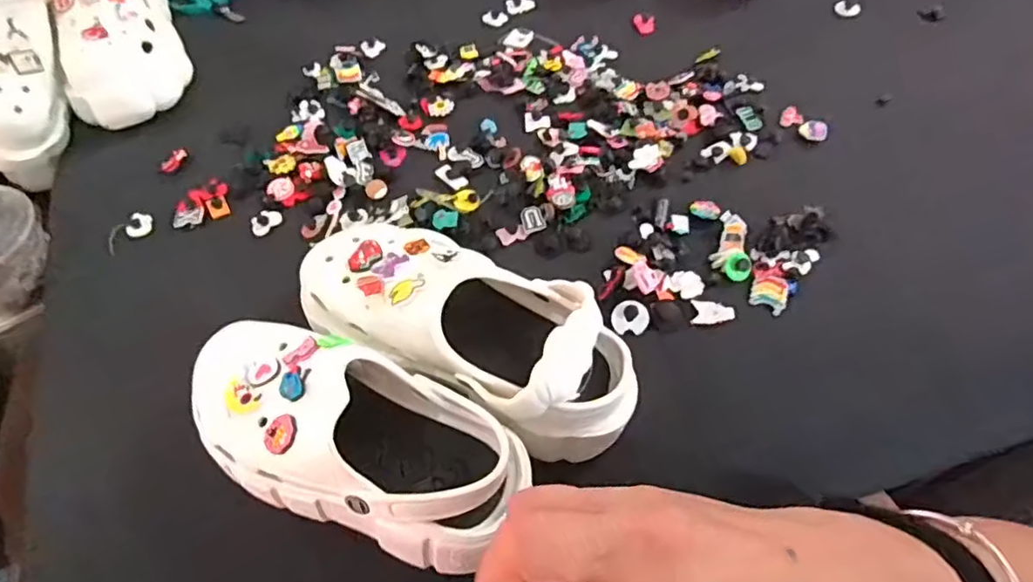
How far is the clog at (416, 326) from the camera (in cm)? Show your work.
Edges: (323, 239), (631, 421)
Real size ≈ 26.5 cm
Apparent size = √((631 − 323)² + (421 − 239)²) = 358 px
Focal length ≈ 600 px
Distance from the camera = focal length × real size ÷ apparent size = 600 × 26.5 ÷ 358 = 44.4 cm
